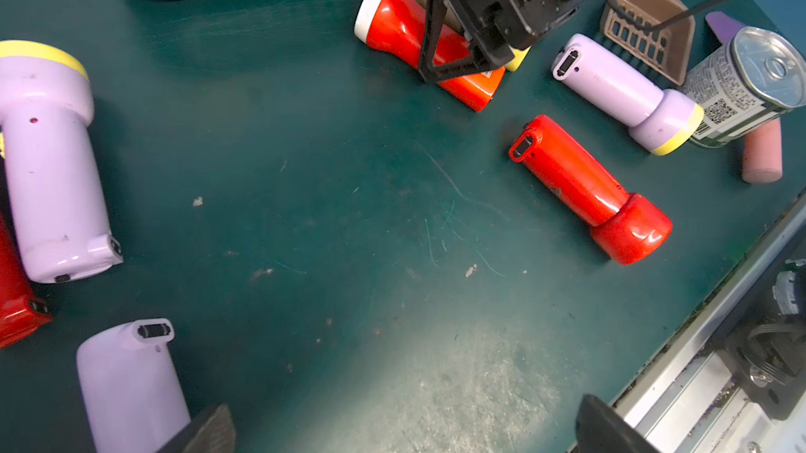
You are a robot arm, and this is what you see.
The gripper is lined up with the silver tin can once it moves 26.5 cm right and 4.5 cm up.
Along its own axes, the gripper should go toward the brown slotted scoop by 24.0 cm right and 9.6 cm up.
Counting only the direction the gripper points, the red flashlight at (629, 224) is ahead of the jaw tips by 13.9 cm.
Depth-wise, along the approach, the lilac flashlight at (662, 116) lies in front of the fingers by 20.5 cm.
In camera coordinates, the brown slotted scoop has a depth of 33.5 cm.
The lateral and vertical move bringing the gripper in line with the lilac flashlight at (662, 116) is 20.3 cm right and 1.9 cm up.
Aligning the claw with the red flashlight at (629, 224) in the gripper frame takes 15.4 cm right and 3.3 cm down.
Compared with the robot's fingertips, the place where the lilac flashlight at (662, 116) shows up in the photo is higher.
